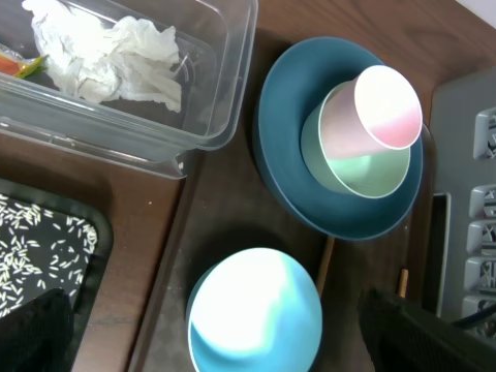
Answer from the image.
**Question:** The arm must reach the tissue, starting from the pink cup; which direction across the image is that, right or left?
**Answer:** left

**Question:** If you swept your gaze across the photo from one side edge to the other, which edge, left or right, should you start from to reach the pink cup as early as possible?
**Answer:** right

